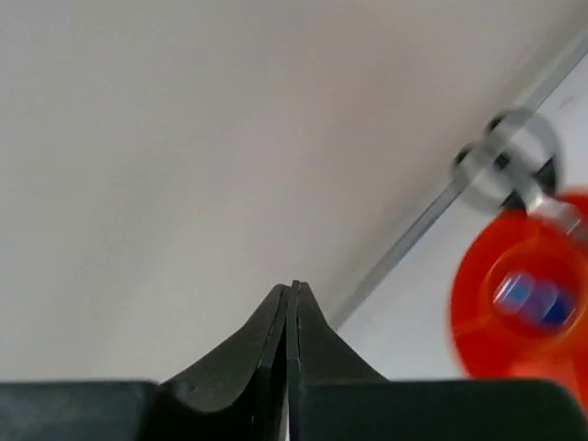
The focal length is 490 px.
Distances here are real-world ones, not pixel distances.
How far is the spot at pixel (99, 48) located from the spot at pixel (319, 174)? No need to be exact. around 22 centimetres
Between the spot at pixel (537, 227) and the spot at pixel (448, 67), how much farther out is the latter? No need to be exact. around 13 centimetres
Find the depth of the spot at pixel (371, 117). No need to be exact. around 45 centimetres
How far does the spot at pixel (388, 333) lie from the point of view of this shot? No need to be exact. around 50 centimetres
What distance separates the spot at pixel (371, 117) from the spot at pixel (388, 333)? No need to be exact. around 22 centimetres
